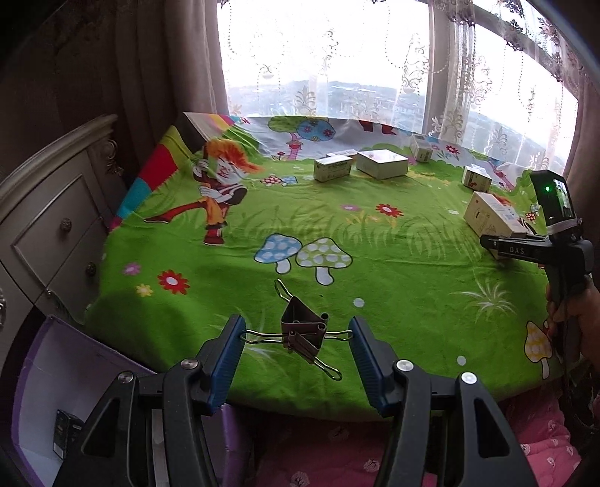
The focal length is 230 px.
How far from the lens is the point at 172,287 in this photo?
0.198m

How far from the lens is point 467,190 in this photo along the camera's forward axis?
0.389 metres

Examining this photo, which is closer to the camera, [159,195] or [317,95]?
[159,195]

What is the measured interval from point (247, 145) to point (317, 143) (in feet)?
0.599

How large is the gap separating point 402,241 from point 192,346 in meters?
0.253

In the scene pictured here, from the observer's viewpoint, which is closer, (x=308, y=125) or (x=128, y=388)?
(x=128, y=388)

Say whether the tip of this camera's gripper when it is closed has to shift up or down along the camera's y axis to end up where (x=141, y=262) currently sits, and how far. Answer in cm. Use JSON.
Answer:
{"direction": "up", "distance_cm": 3.0}

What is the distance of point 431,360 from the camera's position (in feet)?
0.503

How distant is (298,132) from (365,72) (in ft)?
0.894

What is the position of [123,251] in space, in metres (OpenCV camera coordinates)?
(-0.195, -0.007, 0.209)

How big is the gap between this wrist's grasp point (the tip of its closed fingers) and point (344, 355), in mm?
65

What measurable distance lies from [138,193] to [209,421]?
293 millimetres

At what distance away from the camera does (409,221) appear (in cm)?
29.4

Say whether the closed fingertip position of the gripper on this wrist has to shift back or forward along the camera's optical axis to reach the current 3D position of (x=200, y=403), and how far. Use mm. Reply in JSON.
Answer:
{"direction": "back", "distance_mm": 72}

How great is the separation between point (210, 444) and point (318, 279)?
0.171 metres

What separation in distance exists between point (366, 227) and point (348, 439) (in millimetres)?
238

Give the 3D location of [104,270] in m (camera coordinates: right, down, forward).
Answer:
(-0.211, 0.014, 0.191)

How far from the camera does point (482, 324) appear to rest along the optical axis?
0.169 m

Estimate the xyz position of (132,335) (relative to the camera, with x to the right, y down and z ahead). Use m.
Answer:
(-0.148, 0.070, 0.162)

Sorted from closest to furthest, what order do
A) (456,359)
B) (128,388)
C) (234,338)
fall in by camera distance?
(128,388) < (234,338) < (456,359)

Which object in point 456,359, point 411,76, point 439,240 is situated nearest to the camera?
point 456,359

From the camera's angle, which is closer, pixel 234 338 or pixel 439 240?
pixel 234 338

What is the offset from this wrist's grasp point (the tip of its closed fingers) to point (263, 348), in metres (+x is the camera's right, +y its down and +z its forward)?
(-0.025, 0.036, 0.039)

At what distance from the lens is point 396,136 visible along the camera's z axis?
52.5cm

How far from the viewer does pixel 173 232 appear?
0.252 meters

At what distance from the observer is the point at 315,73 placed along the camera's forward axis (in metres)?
0.481

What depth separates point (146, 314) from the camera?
169mm
